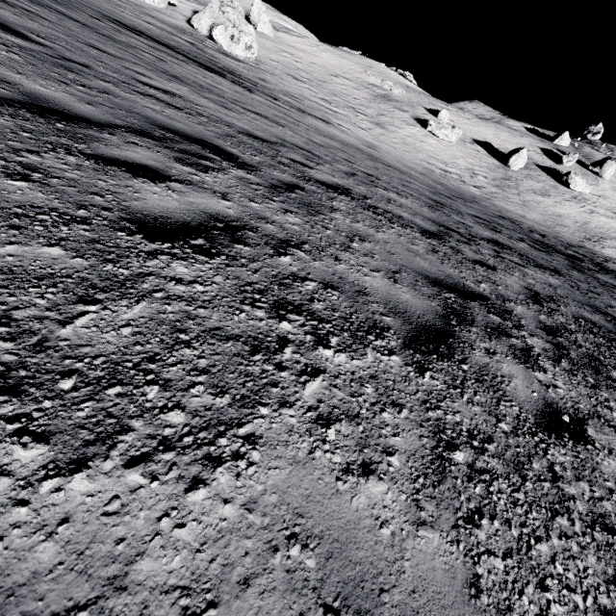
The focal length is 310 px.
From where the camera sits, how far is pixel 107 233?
1.87 metres

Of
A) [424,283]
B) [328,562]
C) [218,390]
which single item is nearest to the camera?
[328,562]

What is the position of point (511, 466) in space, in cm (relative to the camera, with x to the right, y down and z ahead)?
(117, 91, 177)

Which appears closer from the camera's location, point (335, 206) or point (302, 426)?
point (302, 426)

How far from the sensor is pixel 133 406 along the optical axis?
3.76ft

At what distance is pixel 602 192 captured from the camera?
123 ft

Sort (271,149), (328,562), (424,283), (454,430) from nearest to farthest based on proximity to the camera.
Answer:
(328,562)
(454,430)
(424,283)
(271,149)

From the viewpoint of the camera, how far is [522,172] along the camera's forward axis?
33781 mm

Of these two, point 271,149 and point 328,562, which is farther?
point 271,149

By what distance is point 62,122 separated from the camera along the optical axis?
287 cm

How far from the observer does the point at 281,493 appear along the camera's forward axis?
3.70ft

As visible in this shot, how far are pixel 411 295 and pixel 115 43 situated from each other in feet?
36.3

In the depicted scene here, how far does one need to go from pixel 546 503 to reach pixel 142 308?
92.5 inches

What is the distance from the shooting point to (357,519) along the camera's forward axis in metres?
1.17

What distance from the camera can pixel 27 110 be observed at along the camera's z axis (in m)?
2.77

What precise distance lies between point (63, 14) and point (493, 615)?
14.0 m

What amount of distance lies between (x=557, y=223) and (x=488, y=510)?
33.0m

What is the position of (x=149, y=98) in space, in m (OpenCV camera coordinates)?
(-2.66, -3.51, 5.17)

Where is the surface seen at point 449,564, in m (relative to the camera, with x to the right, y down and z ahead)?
(0.54, 0.99, 1.18)

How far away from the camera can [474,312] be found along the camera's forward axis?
140 inches

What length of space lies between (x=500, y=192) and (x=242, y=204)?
3195 cm

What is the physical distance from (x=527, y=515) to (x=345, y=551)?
1095 millimetres

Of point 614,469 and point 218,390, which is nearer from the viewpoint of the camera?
point 218,390
